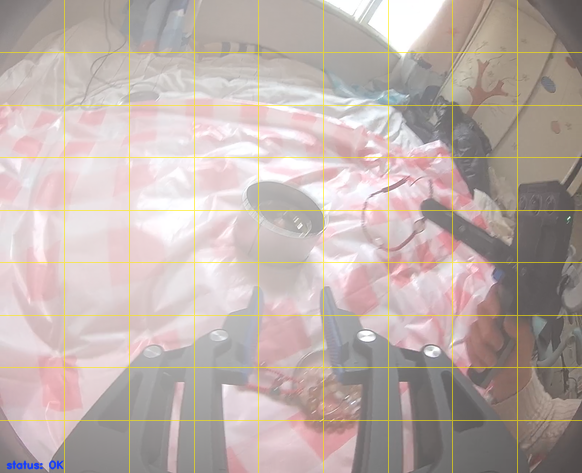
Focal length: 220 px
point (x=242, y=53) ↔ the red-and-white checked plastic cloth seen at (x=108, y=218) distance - 80 centimeters
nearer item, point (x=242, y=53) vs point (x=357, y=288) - Point (x=357, y=288)
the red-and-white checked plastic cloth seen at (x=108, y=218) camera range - 17 centimeters
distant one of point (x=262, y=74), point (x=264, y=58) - Point (x=264, y=58)
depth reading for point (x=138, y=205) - 19 centimeters
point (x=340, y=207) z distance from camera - 35 centimeters
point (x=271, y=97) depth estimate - 55 centimeters
